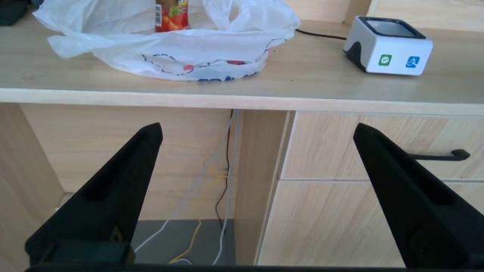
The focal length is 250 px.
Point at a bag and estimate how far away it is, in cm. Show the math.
Pixel: (189, 45)
Edges: (48, 40), (286, 40)
Size in the image = 286 - 48 = 238 px
Physical size ≈ 30.5 cm
Depth = focal length · physical size / size in the image = 250 · 30.5 / 238 = 32.0 cm
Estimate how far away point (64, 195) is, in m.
1.05
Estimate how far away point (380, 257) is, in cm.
63.3
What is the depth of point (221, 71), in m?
0.33
